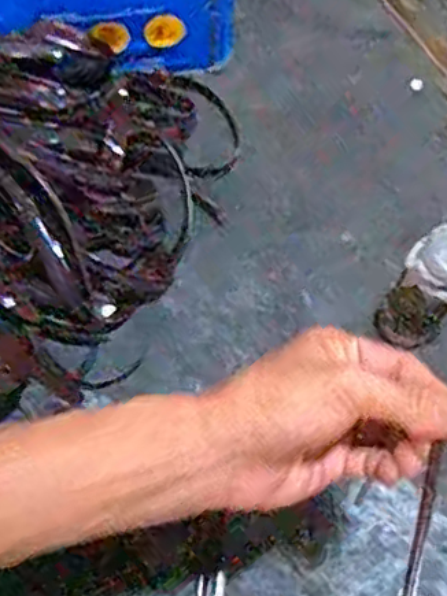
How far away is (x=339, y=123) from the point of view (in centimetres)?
74.6

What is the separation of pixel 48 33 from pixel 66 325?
9.22 inches

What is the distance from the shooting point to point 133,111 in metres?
0.70

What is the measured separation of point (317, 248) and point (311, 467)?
0.35 meters

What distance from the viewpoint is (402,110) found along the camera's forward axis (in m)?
0.76

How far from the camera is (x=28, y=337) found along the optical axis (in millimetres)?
647

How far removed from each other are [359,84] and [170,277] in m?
0.27

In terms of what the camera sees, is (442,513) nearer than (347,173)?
Yes

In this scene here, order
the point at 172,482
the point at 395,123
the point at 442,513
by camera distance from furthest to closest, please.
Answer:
1. the point at 395,123
2. the point at 442,513
3. the point at 172,482

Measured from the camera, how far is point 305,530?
0.60 metres

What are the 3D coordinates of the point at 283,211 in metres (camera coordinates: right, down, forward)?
(0.054, -0.075, 0.709)

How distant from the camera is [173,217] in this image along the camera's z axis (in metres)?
0.69

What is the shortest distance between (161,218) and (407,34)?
32.5 cm

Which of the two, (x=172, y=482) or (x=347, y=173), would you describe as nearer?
(x=172, y=482)

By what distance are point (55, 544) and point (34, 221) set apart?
363 millimetres

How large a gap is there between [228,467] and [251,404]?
0.03 meters

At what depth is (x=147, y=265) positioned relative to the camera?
0.68 metres

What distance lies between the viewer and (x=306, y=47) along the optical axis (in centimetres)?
76.5

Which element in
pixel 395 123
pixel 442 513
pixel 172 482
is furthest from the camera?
pixel 395 123

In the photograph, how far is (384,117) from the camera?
0.75 m

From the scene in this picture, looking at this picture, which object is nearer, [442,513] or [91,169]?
[442,513]

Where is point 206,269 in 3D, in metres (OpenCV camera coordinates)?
(-0.014, -0.023, 0.682)

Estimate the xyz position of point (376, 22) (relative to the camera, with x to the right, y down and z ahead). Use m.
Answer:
(0.151, -0.266, 0.799)
